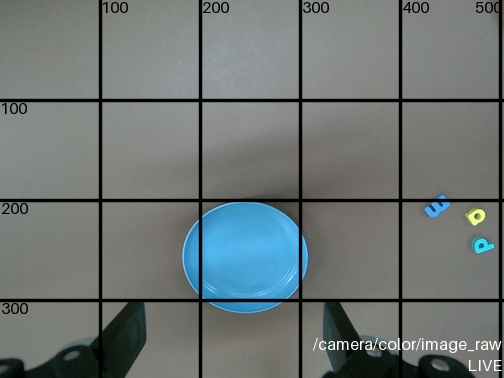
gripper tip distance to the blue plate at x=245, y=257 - 338 mm
